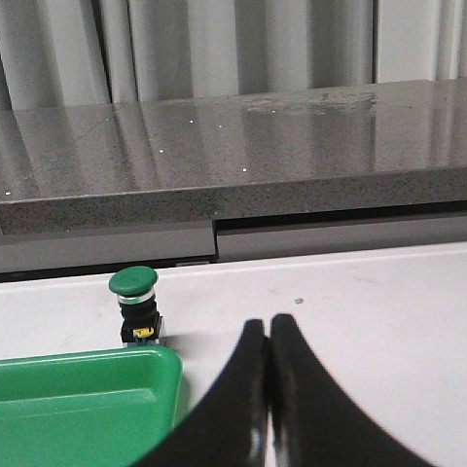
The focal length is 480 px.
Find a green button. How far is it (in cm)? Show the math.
Position in the image: (132, 281)
Edge pixels: (110, 281), (156, 281)
Size in the image = 156 - 110 = 46 px
True size: about 3.7 cm
Distance from the camera = focal length * true size / size in the image = 480 * 3.7 / 46 = 38.6 cm
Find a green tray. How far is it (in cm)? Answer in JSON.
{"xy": [89, 409], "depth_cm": 36.6}
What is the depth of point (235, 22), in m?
1.062
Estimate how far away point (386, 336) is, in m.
0.423
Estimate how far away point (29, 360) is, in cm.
38.1
